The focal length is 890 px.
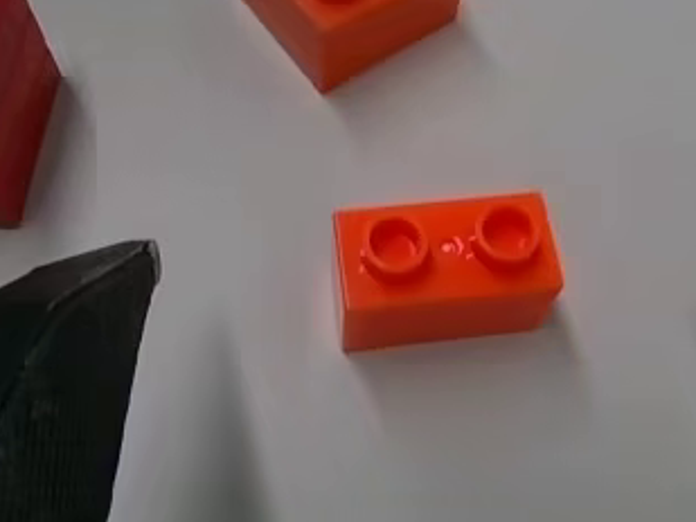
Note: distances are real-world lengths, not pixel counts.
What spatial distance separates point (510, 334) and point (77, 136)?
0.08 metres

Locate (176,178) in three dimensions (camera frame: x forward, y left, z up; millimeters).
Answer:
(155, 30, 14)

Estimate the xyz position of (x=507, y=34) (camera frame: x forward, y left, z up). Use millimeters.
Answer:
(170, -31, 44)

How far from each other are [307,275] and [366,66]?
43mm

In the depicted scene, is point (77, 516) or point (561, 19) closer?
point (77, 516)

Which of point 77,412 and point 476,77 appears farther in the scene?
point 476,77

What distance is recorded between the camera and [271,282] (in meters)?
0.15

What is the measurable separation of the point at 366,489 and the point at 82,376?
66 millimetres

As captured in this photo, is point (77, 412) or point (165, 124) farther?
point (165, 124)

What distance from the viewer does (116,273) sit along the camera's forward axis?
89 mm

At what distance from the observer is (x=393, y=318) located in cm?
13.1

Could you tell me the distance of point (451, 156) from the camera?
159 mm

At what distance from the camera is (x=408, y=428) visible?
0.457 ft

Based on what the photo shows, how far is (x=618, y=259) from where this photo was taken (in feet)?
0.50

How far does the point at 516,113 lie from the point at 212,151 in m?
0.06

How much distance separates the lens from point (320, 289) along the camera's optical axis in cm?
14.8

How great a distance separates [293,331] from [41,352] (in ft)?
0.25

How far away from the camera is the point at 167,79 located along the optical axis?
0.534 feet

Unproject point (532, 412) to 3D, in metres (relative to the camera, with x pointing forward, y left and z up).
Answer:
(0.141, -0.029, -0.024)

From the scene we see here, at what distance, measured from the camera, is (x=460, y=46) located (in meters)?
0.17

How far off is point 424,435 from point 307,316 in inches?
1.05
